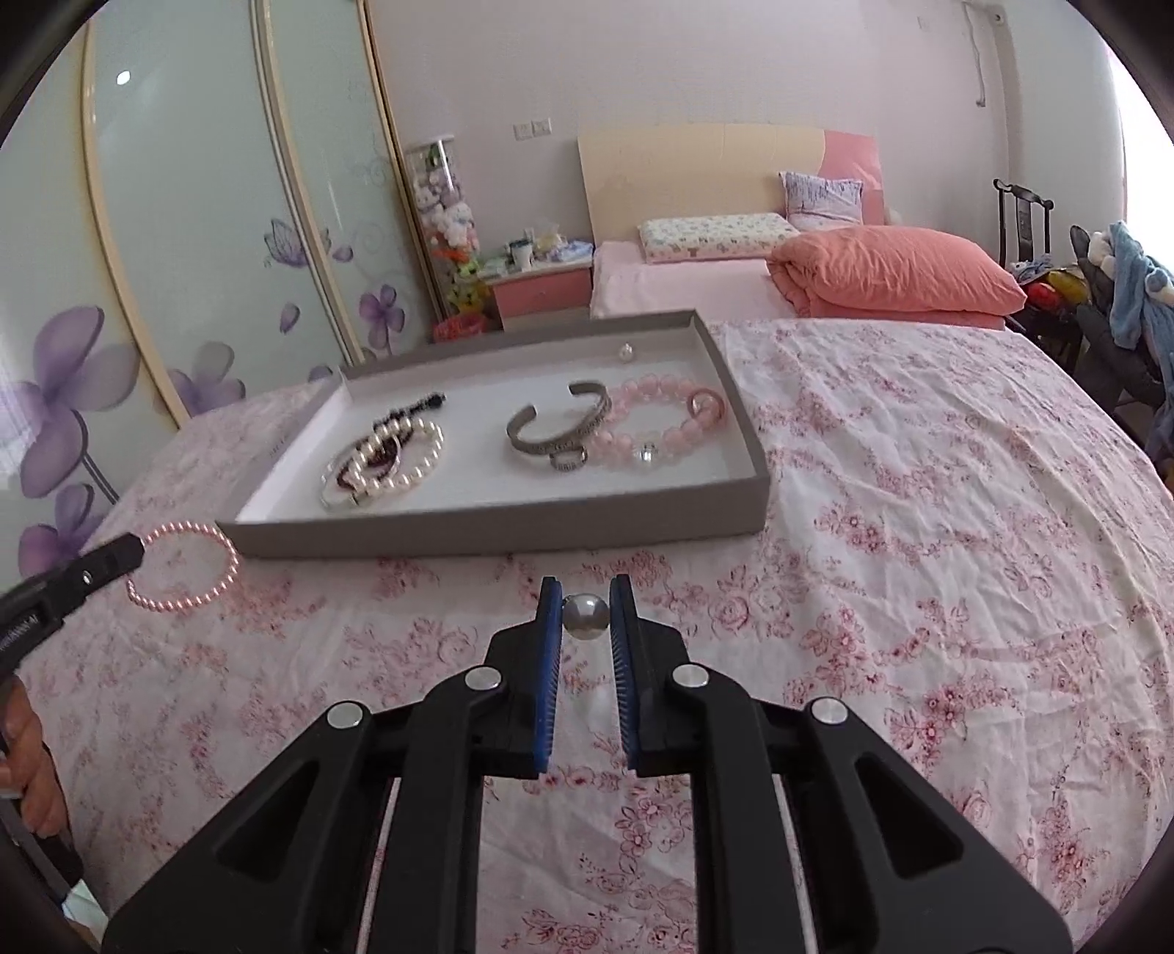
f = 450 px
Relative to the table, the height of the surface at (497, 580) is 0cm.
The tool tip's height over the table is 5cm.
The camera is 16cm above the table.
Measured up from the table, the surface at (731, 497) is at 3cm.
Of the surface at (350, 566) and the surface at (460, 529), the surface at (460, 529) is higher.
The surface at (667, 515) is 2cm above the table.
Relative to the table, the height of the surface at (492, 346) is 2cm.
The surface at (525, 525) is 2cm above the table.
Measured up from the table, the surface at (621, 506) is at 3cm.
